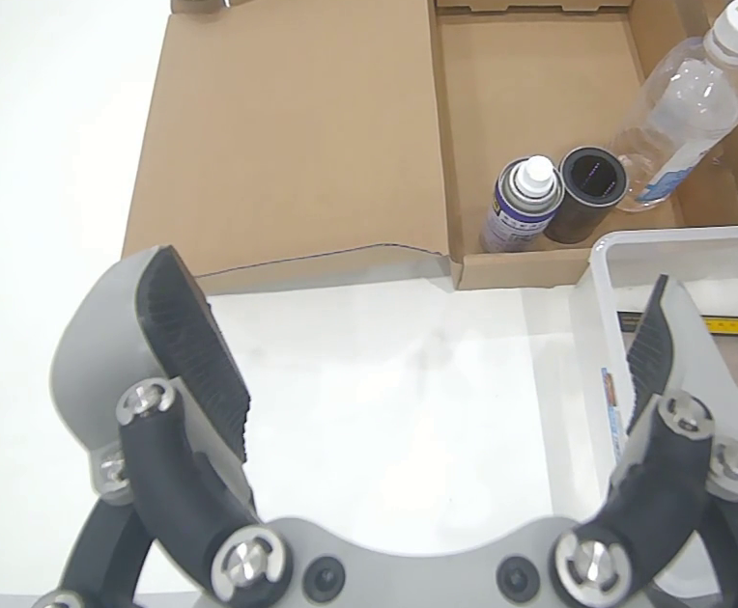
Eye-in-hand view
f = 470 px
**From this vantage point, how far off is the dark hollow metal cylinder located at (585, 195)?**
Around 11.9in.

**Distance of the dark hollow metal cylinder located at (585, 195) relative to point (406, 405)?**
Around 7.9in.

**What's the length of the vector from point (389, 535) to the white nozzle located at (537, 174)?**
Around 10.3in.

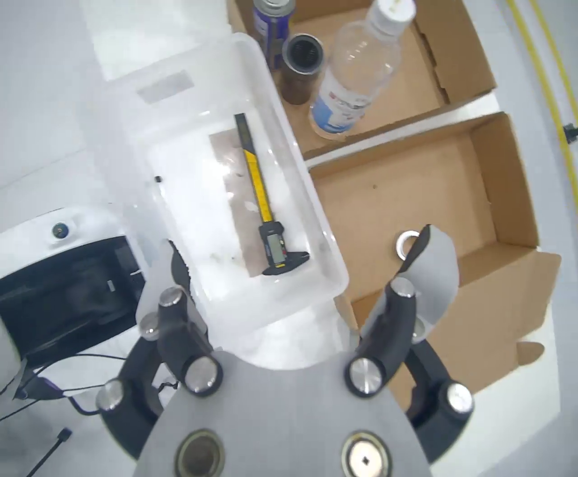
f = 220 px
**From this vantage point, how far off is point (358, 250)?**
Around 13.2in.

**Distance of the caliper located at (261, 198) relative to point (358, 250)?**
Around 6.6in.

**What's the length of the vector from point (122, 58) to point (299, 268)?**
Around 15.8in.

